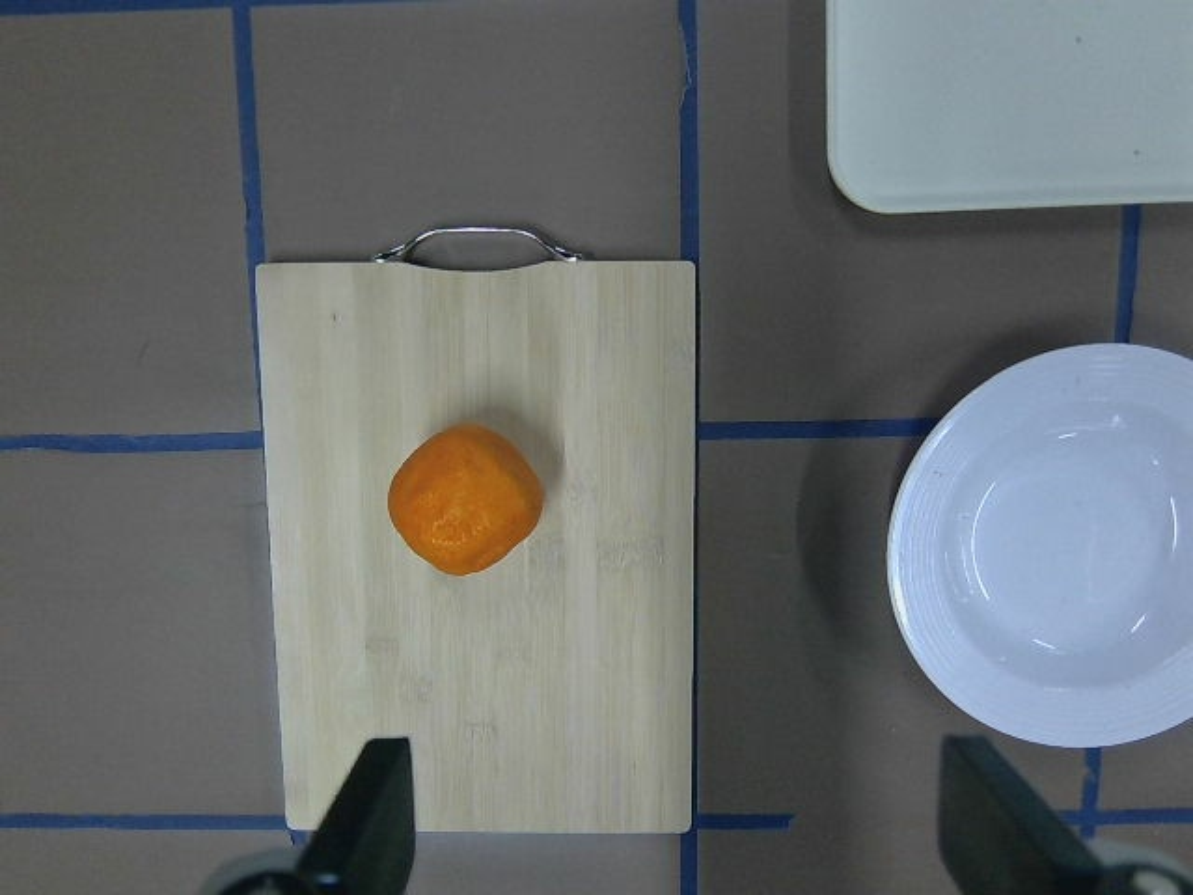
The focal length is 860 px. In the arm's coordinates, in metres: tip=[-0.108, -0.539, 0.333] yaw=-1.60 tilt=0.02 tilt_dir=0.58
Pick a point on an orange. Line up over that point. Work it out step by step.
Orange: at (466, 495)
Where the gripper would land: (636, 497)
Gap right in the picture ≈ -0.083 m
Gap up in the picture ≈ 0.014 m
Picture right, in the arm's axes = (cos(yaw), sin(yaw)) = (cos(-1.60), sin(-1.60)) = (-0.029, -1.000)
Picture up, in the arm's axes = (-sin(yaw), cos(yaw)) = (1.000, -0.029)
Move = gap right × picture right + gap up × picture up = -0.083 × (-0.029, -1.000) + 0.014 × (1.000, -0.029) = (0.016, 0.083) m
New position = tip + move = (-0.108, -0.539) + (0.016, 0.083) = (-0.092, -0.456) m
Length of the move = √(0.016² + 0.083²) = 0.085 m
Lined up already (within 0.02 m)? 0.085 ≥ 0.02, so no
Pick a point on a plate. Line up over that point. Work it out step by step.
Plate: at (1041, 539)
Where the gripper would land: (636, 497)
Gap right in the picture ≈ 0.229 m
Gap up in the picture ≈ -0.030 m
Picture right, in the arm's axes = (cos(yaw), sin(yaw)) = (cos(-1.60), sin(-1.60)) = (-0.029, -1.000)
Picture up, in the arm's axes = (-sin(yaw), cos(yaw)) = (1.000, -0.029)
Move = gap right × picture right + gap up × picture up = 0.229 × (-0.029, -1.000) + (-0.030) × (1.000, -0.029) = (-0.037, -0.228) m
New position = tip + move = (-0.108, -0.539) + (-0.037, -0.228) = (-0.145, -0.767) m
Length of the move = √((-0.037)² + (-0.228)²) = 0.231 m
Lined up already (within 0.02 m)? 0.231 ≥ 0.02, so no
